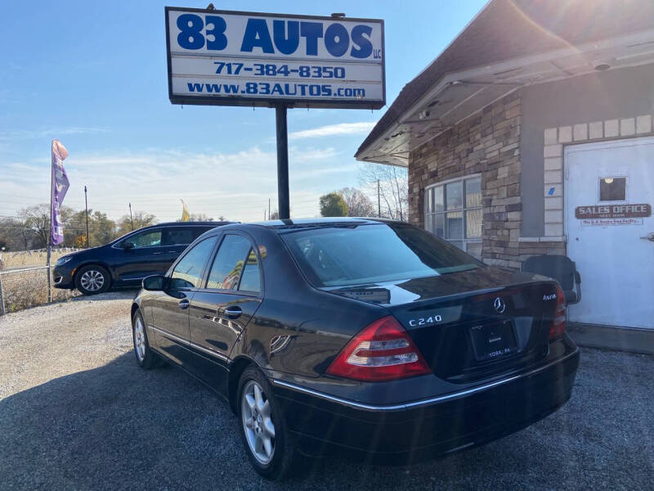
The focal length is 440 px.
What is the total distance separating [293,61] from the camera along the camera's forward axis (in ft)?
29.2

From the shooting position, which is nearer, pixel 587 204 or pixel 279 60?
pixel 587 204

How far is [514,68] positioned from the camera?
5.21m

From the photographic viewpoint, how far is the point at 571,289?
5.64 metres

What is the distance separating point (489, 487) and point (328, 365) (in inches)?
48.2

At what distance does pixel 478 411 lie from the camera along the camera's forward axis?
83.2 inches

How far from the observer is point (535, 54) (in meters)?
4.85

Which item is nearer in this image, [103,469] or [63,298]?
[103,469]

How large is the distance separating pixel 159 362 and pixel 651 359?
5.19 metres

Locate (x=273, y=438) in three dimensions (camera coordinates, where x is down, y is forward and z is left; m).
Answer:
(1.10, 2.53, 0.31)

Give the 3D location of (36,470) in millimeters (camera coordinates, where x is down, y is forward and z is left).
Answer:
(1474, 2891, 1902)

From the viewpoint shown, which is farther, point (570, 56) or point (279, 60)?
point (279, 60)

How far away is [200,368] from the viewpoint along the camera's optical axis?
3436mm

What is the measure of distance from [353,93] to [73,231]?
271ft

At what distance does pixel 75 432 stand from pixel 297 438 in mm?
2141

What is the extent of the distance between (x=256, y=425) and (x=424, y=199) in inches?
348

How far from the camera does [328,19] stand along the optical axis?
9016mm

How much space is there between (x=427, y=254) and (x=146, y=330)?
3.17 metres

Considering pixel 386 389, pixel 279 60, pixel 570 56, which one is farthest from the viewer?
pixel 279 60

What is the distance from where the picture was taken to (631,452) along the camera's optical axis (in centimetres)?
280

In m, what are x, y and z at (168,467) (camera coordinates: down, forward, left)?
(1.44, 2.86, 1.02)

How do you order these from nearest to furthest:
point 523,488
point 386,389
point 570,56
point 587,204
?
point 386,389 < point 523,488 < point 570,56 < point 587,204

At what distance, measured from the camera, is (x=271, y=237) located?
2.98 m
